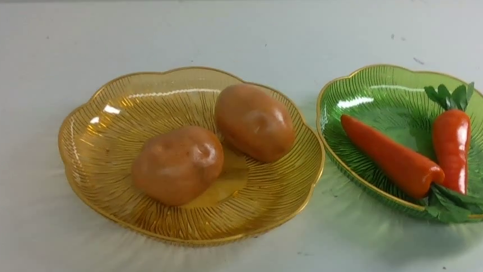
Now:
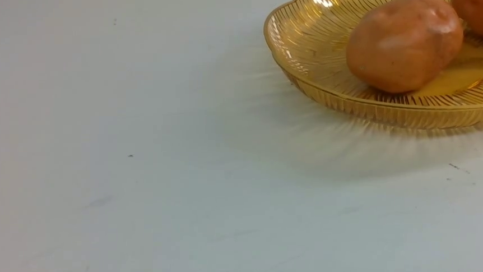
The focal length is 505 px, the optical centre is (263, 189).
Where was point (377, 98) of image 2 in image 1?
[156, 210]
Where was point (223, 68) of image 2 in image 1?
[18, 161]
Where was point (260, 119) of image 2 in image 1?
[53, 224]
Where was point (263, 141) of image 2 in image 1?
[54, 250]
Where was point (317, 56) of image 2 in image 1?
[108, 159]
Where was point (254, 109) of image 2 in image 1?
[48, 213]
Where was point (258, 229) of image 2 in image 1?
out of view
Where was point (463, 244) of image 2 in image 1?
out of view
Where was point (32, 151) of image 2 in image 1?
out of view
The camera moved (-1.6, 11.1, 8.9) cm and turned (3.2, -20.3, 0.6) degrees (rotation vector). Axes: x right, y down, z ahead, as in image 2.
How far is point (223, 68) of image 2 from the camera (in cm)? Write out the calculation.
Match in image 1: (18, 161)
Lens distortion: small
Without the rotation = (18, 161) rotated by (-3.2, 20.3, -0.6) degrees = (214, 192)
Parallax in y = 192 - 68 = 124 px
Pixels from centre = 192 - 189 = 3 px
Depth = (focal length * move down - pixels from centre * move ahead) / parallax = (505 * 11.1 - 3 * 8.9) / 124 = (5605.5 - 26.7) / 124 = 5578.8 / 124 = 45.0 cm
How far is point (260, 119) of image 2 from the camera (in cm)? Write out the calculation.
Match in image 1: (53, 224)
Lens distortion: small
Without the rotation = (53, 224) rotated by (-3.2, 20.3, -0.6) degrees = (243, 250)
Parallax in y = 250 - 119 = 131 px
Pixels from centre = 250 - 189 = 61 px
Depth = (focal length * move down - pixels from centre * move ahead) / parallax = (505 * 11.1 - 61 * 8.9) / 131 = (5605.5 - 542.9) / 131 = 5062.6 / 131 = 38.6 cm
